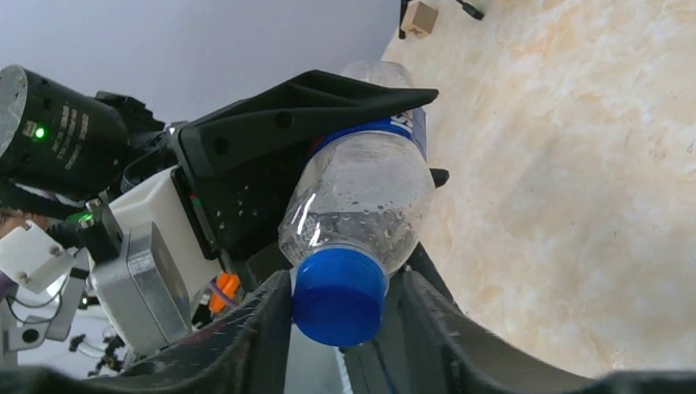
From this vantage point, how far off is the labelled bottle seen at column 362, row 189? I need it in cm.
17.5
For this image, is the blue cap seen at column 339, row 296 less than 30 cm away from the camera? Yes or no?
yes
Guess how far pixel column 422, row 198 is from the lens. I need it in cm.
18.2
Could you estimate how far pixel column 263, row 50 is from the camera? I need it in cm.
72.2
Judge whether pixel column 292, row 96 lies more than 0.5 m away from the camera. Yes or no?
no
